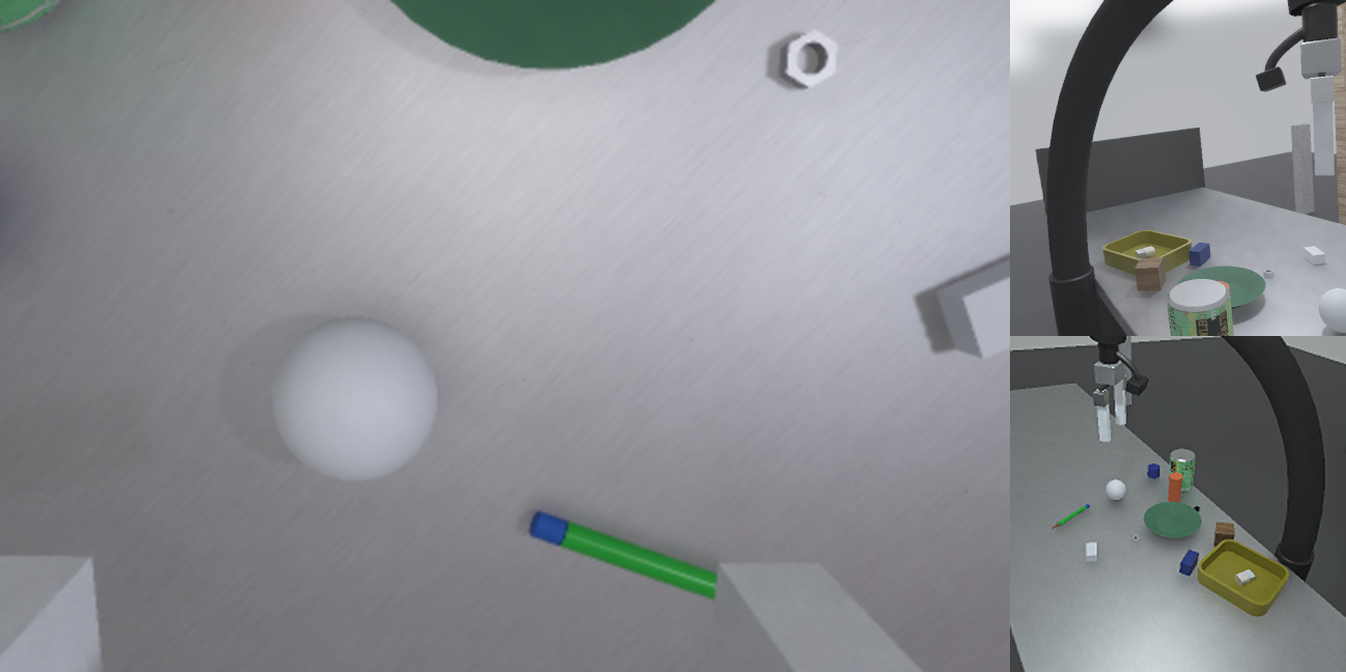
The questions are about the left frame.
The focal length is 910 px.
Prompt: Is 60cm more than the distance from the fingertips to the nut located at (824, 59)? (Y/N)
Response: Y.

Prompt: What's the straight-line gap from fingertip to the pen located at (624, 554)?
Response: ~23.4cm.

Prompt: sideways move needed to align with the ball located at (355, 400)?
Response: 2.3cm left.

Prompt: How far forward is the ball located at (355, 400), measured from the fingertips along where the gripper points?
Response: ~16.5cm.

